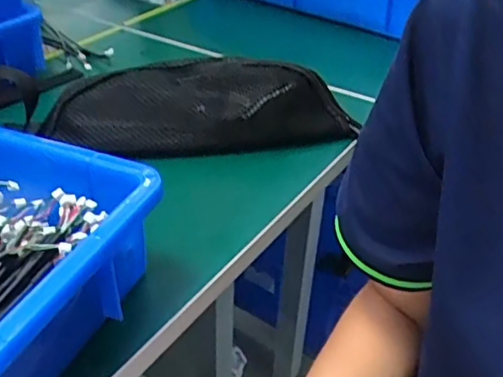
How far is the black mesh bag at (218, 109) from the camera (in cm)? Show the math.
Edges: (36, 133), (344, 111)
True size ≈ 28.4 cm
Apparent size = √((344 - 36)² + (133 - 111)²) = 309 px
Focal length ≈ 550 px
Distance = focal length · true size / apparent size = 550 · 28.4 / 309 = 50.6 cm
